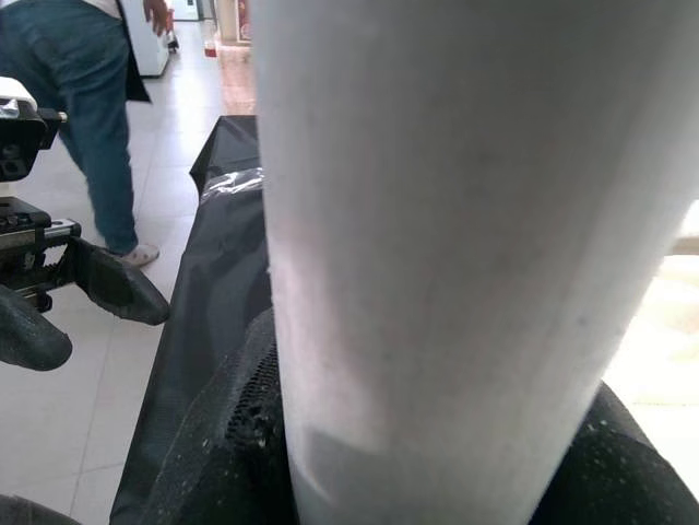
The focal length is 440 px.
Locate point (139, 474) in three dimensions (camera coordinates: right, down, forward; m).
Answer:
(-0.104, 0.105, 0.214)

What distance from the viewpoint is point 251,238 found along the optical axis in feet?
1.25

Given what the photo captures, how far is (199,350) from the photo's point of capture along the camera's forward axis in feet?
0.93

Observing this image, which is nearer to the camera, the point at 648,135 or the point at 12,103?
the point at 648,135

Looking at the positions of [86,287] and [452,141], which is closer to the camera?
[452,141]

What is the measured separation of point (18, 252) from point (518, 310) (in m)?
0.27

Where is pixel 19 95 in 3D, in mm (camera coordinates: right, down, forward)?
(-172, -84, 227)

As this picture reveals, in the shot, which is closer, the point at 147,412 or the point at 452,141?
the point at 452,141

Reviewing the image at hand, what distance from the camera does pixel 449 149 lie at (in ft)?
0.14

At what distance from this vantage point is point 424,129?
4.2 centimetres

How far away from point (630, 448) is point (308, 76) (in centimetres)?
6.5

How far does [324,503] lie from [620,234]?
0.05 meters

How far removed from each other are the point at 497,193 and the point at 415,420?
32mm

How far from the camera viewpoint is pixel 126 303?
0.25m

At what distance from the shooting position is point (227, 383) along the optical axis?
0.07 metres

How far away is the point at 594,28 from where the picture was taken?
0.121 feet

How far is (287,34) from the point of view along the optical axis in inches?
1.71

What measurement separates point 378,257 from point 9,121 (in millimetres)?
252

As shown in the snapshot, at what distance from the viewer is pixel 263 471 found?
5.9 cm

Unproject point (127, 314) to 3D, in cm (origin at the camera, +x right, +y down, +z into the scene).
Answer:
(-12.9, 3.2, 25.3)

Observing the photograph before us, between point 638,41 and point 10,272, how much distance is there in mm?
294
